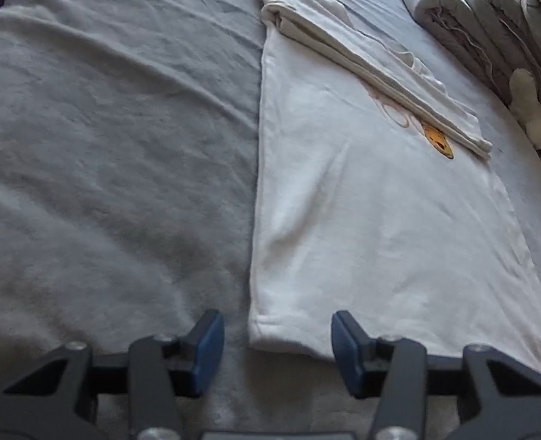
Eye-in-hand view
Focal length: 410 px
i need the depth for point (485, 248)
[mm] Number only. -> 344
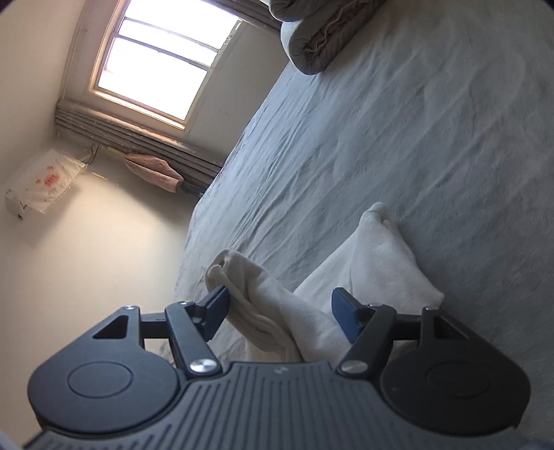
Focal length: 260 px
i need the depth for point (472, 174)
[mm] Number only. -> 146
